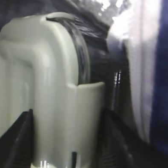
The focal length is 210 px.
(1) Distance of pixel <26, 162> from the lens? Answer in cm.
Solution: 9.5 centimeters
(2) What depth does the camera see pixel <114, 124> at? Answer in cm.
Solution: 9.8 centimeters
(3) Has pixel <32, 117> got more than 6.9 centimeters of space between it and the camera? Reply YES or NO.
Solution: YES
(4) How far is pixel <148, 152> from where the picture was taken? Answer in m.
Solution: 0.078 meters
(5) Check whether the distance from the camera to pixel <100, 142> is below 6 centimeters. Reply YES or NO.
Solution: NO
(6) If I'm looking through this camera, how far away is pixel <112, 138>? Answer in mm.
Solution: 94 millimeters
